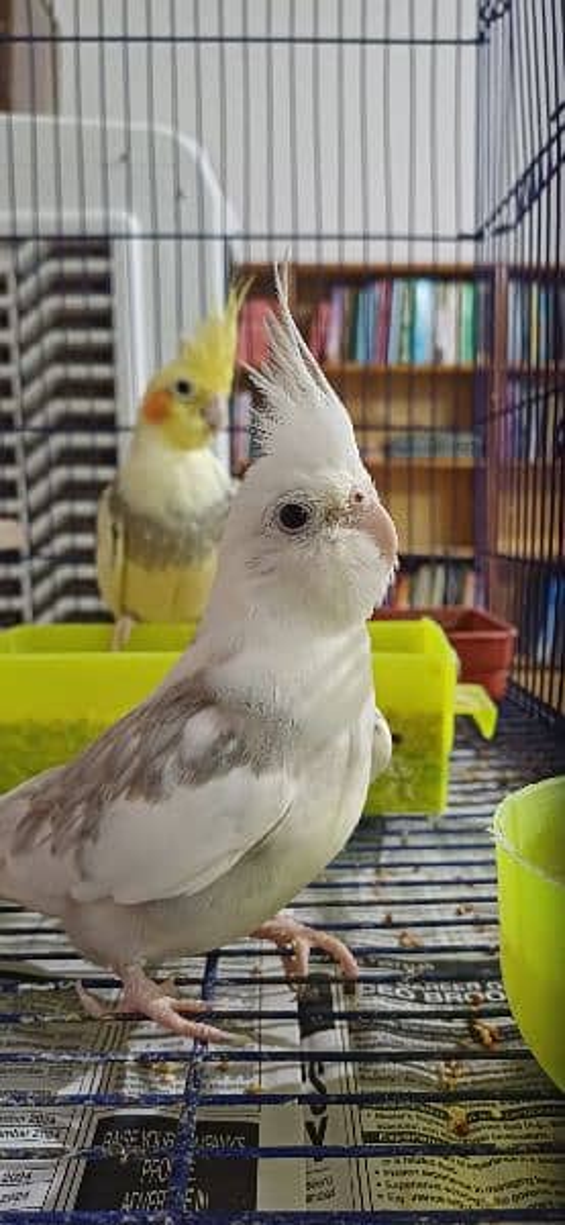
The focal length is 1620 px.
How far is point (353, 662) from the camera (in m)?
1.635
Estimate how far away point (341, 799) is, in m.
1.619
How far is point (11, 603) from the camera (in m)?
3.337
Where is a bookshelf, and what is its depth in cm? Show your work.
Position in the image: (392, 395)
Edges: (335, 264), (470, 599)
Span in the image = √((470 - 335)² + (599 - 264)²) = 361 px
Physical span ≈ 92.3 cm
Distance from the camera = focal length × physical span / span in the image = 1620 × 92.3 / 361 = 414.2 cm
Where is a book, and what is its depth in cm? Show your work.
Position in the image: (423, 323)
Edges: (423, 364), (425, 278)
Span in the image = √((425 - 423)² + (364 - 278)²) = 86 px
Physical span ≈ 21.7 cm
Distance from the camera = focal length × physical span / span in the image = 1620 × 21.7 / 86 = 408.8 cm
